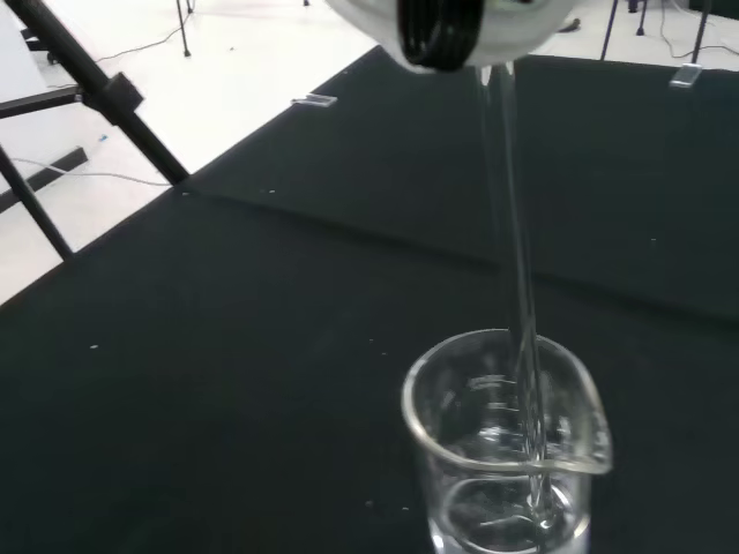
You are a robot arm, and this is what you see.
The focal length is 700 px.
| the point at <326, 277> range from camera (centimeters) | 48.8 |
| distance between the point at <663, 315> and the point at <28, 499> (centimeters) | 36.4 |
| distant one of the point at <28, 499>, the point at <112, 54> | point at <112, 54> |
